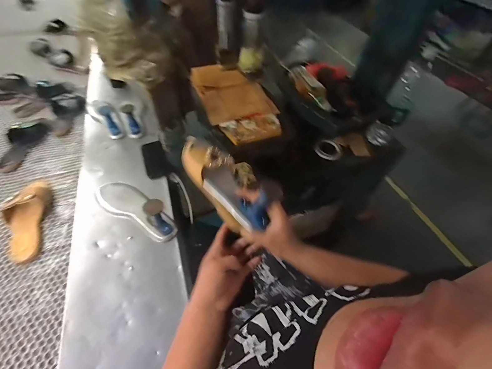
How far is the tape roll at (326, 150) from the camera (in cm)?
88.2
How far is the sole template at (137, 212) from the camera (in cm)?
61.1
